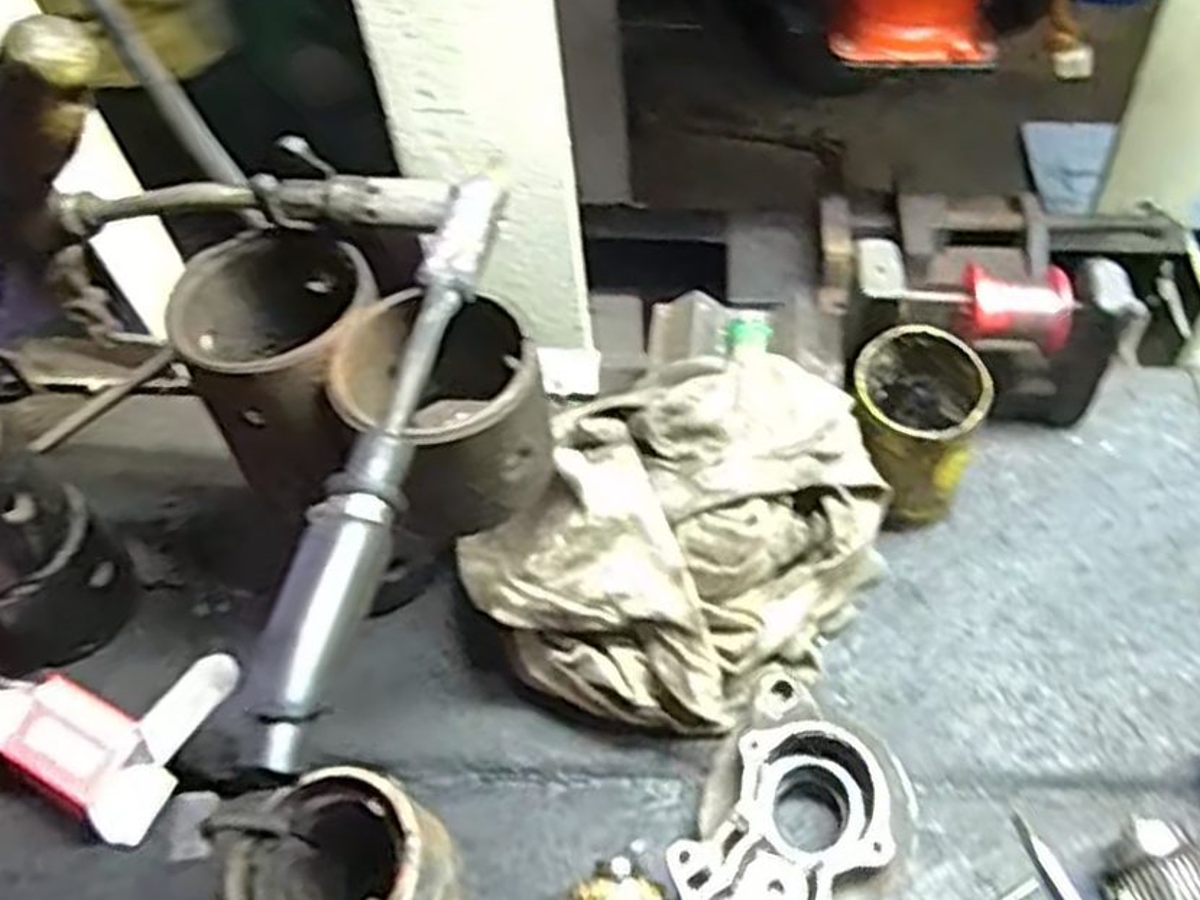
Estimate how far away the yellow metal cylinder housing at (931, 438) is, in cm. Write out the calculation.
Edges: (921, 324), (921, 526)
True size ≈ 12.2 cm
Apparent size = 526 − 324 = 202 px
Focal length ≈ 1030 px
Depth = focal length × true size / apparent size = 1030 × 12.2 / 202 = 62.2 cm
